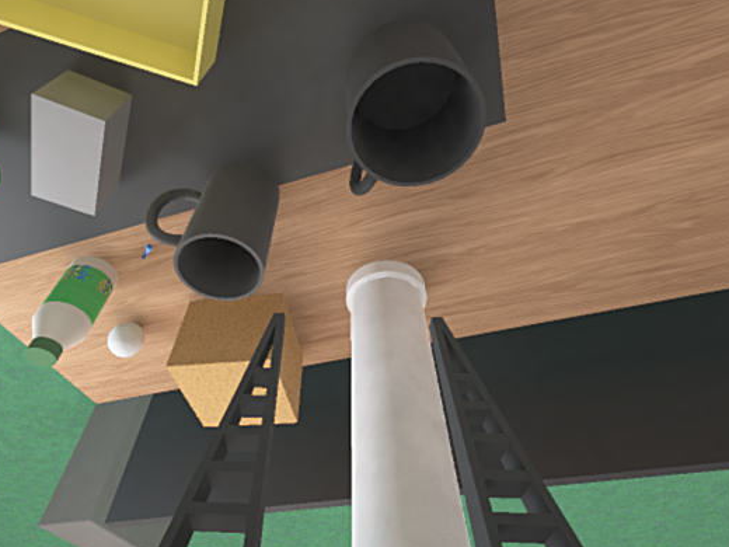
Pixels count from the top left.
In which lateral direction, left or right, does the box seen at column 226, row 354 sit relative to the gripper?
left
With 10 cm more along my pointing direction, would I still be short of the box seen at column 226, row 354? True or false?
True.
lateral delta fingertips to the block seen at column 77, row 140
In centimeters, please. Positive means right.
-20.8
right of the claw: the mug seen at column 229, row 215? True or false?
False.
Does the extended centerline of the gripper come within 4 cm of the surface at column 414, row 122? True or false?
False.
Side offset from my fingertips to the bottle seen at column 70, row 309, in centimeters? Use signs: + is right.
-26.8
